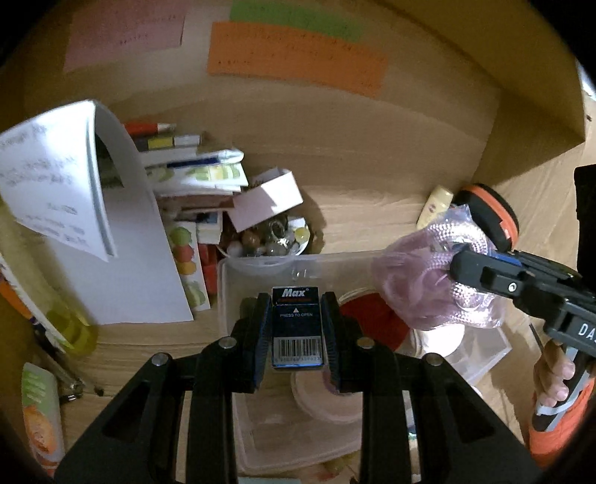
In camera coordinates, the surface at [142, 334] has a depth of 181 mm.
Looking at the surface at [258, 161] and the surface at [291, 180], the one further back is the surface at [258, 161].
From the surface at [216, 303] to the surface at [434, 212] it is 377 mm.
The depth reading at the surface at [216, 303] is 231 mm.
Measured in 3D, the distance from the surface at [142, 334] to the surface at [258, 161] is 234 mm.
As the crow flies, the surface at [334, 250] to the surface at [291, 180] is 150 mm.
